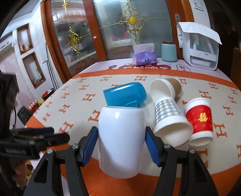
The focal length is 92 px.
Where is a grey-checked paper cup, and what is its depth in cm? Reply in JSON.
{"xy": [170, 120], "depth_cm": 11.5}
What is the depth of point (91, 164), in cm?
14.6
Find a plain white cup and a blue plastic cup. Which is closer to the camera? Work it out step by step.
Plain white cup: pixel (121, 140), depth: about 9.3 cm
Blue plastic cup: pixel (125, 94), depth: about 21.7 cm
Depths: 9.3 < 21.7
Answer: plain white cup
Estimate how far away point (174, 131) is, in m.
0.133
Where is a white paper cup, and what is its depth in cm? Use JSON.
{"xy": [162, 89], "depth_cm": 20.6}
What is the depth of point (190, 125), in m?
0.104
